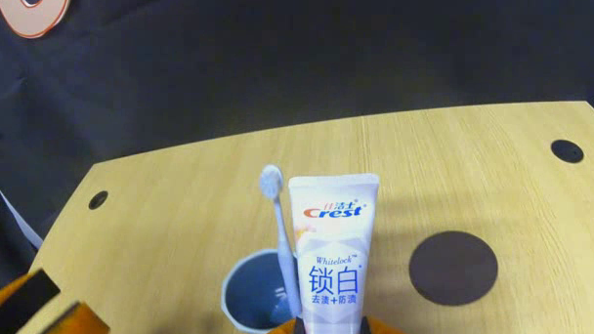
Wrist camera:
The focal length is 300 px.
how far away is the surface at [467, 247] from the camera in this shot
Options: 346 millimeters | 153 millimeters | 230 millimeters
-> 230 millimeters
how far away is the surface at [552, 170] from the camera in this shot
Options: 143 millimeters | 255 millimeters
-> 255 millimeters
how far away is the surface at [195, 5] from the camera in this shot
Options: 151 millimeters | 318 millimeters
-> 318 millimeters
